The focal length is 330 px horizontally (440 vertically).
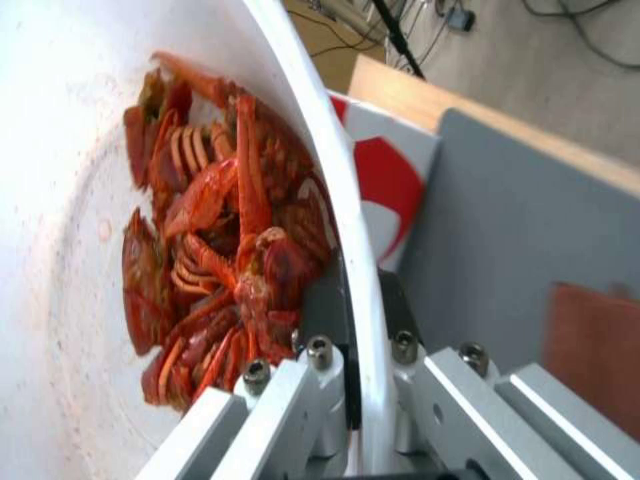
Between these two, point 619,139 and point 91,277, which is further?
point 619,139

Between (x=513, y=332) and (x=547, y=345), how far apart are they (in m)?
0.030

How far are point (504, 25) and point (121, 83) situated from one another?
4.365 ft

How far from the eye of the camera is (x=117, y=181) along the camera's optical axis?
0.188 m

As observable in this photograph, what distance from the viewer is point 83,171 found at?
0.617ft

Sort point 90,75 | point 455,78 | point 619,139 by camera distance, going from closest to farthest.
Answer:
point 90,75
point 619,139
point 455,78

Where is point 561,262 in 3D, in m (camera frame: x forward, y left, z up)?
(0.268, -0.200, -0.013)

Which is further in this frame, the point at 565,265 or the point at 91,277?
the point at 565,265

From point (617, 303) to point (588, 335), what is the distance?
0.026 meters

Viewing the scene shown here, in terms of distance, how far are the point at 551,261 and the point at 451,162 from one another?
0.139m

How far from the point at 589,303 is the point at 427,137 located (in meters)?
0.217

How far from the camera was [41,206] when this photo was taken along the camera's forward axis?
0.185 metres

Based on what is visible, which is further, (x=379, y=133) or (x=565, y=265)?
(x=379, y=133)

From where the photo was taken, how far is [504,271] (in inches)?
12.22

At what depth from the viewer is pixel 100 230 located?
0.191 m

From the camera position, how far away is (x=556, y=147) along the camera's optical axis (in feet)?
0.975

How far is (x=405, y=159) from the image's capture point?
0.405 metres

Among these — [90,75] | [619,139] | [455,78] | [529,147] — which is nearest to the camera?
[90,75]

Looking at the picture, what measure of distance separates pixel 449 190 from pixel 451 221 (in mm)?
29

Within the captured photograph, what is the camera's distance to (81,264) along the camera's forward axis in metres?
0.191

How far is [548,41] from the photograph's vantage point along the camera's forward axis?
1024 mm

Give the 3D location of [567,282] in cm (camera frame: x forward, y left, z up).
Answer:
(26.3, -20.1, -2.5)

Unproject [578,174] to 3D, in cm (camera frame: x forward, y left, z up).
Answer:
(26.5, -21.1, 4.1)
